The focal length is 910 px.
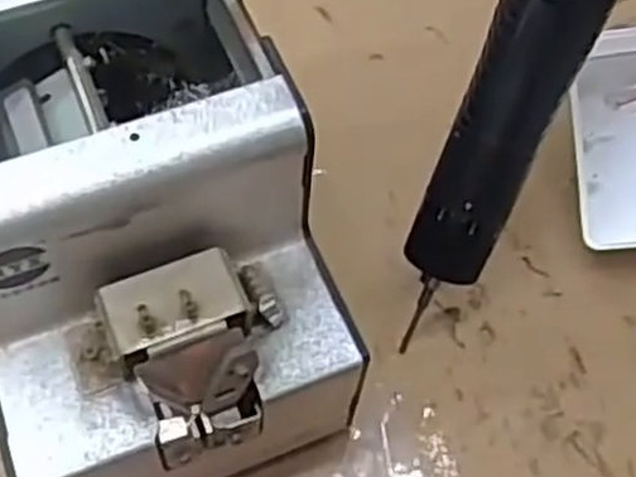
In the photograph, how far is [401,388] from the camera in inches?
15.61

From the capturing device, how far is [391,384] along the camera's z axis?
1.304 feet

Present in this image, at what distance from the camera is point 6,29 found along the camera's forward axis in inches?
12.18

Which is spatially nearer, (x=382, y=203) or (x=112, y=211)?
(x=112, y=211)

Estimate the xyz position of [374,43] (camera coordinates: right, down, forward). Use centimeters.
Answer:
(3.0, -10.5, 49.0)

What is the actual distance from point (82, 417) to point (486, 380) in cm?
17.9

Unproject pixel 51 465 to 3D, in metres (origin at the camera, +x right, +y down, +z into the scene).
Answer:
(-0.086, 0.073, 0.292)

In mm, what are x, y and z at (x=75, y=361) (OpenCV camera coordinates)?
(-83, 42, 309)

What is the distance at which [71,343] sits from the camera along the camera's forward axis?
0.312 metres

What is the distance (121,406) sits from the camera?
11.98 inches

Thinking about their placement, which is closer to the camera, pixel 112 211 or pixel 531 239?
pixel 112 211

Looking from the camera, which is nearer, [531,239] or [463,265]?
[463,265]

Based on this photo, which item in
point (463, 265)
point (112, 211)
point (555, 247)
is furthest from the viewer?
point (555, 247)

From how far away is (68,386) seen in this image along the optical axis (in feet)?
1.003

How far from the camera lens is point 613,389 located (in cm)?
40.1

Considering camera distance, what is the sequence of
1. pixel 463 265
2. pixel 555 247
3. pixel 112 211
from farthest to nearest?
pixel 555 247, pixel 463 265, pixel 112 211

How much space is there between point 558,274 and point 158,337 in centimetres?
21.2

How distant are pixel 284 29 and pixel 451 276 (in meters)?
0.187

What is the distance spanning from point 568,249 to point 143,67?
213 millimetres

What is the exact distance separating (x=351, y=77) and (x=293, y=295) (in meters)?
0.186

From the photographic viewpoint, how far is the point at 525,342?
0.409 metres

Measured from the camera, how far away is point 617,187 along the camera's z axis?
433mm

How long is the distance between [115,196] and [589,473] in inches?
9.09
